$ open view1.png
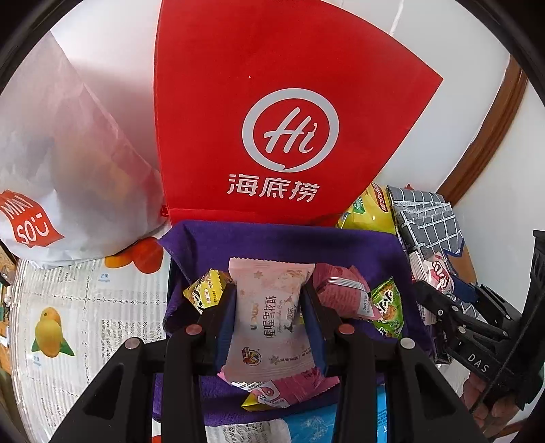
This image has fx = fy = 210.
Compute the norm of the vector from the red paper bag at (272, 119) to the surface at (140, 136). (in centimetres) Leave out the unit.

20.3

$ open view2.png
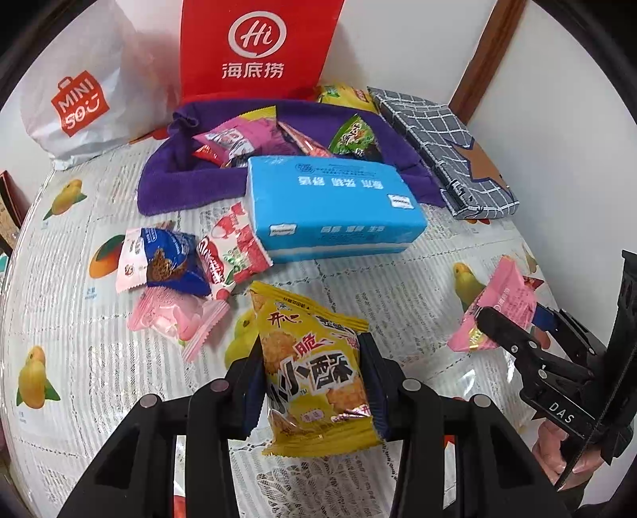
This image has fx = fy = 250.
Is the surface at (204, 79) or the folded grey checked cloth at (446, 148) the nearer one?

surface at (204, 79)

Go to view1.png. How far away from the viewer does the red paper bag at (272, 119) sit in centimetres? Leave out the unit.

14.7

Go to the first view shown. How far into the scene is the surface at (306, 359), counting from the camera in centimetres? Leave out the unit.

9.7

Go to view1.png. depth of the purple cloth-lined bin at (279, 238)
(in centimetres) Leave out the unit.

26.1

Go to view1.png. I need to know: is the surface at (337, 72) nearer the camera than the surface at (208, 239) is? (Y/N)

Y.

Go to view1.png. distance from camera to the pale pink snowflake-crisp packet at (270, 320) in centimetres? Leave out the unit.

10.1

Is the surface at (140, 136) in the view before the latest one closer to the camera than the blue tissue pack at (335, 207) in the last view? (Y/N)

N.

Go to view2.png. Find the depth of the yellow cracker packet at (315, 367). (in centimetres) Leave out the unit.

8.4

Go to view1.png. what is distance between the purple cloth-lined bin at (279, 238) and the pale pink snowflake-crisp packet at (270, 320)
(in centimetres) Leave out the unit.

16.5

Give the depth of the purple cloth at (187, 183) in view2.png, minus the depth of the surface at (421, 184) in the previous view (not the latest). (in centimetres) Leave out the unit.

-24.2

